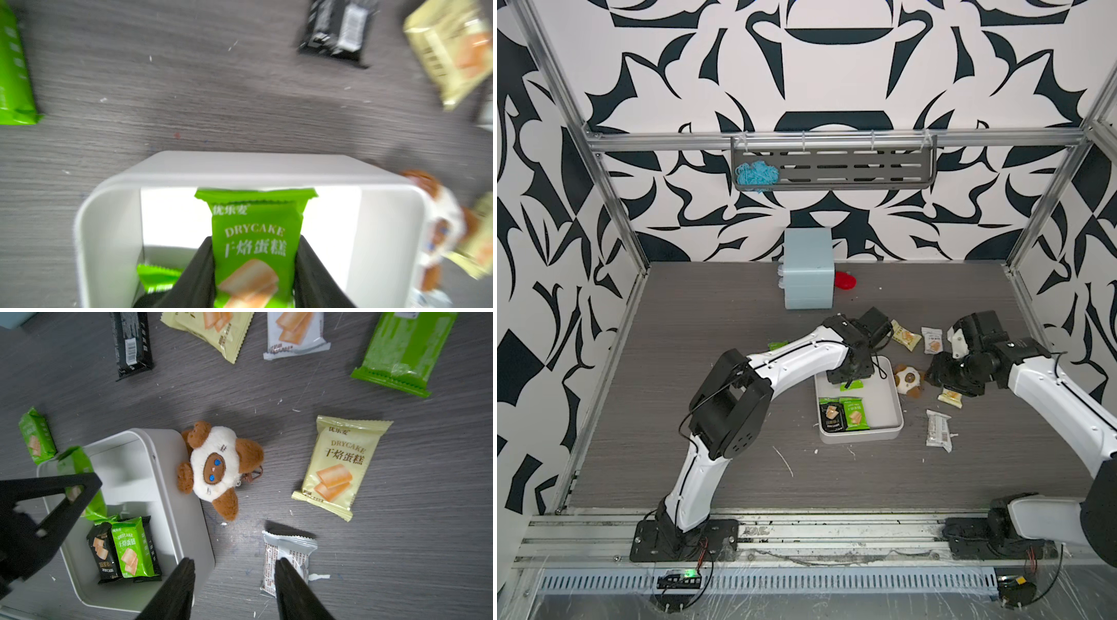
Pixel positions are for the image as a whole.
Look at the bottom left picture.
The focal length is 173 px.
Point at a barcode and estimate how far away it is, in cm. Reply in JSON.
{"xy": [132, 341], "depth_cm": 19.8}
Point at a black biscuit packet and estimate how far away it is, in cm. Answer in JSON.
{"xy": [102, 550], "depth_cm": 23.5}
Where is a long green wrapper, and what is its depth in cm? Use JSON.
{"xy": [402, 349], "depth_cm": 12.9}
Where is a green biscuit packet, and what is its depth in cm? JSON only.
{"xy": [131, 550], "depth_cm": 21.9}
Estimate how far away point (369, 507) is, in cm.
16.2
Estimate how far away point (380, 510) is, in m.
0.160
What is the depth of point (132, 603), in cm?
21.5
